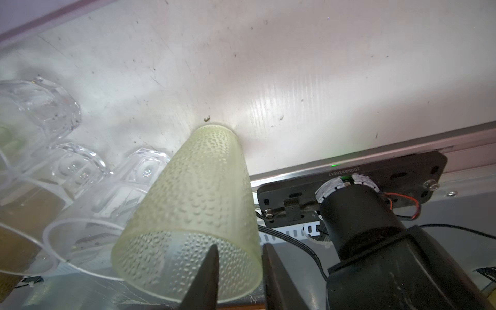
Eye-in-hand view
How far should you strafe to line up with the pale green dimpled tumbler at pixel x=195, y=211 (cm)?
Left: 2.2 cm
